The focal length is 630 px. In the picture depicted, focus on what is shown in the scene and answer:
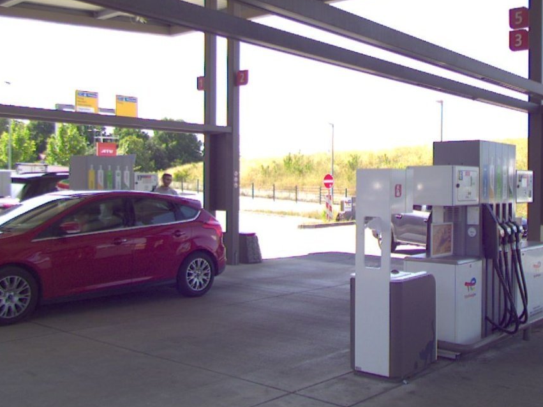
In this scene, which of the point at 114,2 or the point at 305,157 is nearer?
the point at 114,2

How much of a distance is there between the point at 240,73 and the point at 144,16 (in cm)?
883

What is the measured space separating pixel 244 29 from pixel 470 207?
301cm

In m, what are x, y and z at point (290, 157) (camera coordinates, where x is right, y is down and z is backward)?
(2.11, -4.84, -68.43)

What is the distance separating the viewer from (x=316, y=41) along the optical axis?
4.93 m

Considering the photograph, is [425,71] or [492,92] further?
[492,92]

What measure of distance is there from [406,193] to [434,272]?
1.03 m

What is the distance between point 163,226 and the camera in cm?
877

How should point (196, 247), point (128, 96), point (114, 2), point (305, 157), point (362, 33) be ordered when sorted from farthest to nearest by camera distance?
point (305, 157)
point (128, 96)
point (196, 247)
point (362, 33)
point (114, 2)

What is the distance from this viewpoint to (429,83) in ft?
20.7

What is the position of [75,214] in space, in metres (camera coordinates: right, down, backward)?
(-2.68, 0.14, -9.18)

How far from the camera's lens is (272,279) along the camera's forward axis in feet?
35.9

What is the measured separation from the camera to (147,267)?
337 inches

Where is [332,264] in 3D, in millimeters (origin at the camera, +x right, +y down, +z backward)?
(1294, 1222, -13234)

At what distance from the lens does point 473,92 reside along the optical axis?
22.7ft

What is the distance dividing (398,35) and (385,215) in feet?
4.52

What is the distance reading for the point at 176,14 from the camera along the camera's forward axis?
12.9 ft

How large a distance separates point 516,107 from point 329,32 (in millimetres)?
4704

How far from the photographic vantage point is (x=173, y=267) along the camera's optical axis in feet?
29.2

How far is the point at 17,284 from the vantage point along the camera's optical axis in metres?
7.52

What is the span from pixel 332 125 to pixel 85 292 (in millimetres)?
27177

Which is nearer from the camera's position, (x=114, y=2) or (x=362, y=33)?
(x=114, y=2)

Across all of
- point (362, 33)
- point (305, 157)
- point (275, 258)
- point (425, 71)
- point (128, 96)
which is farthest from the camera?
point (305, 157)
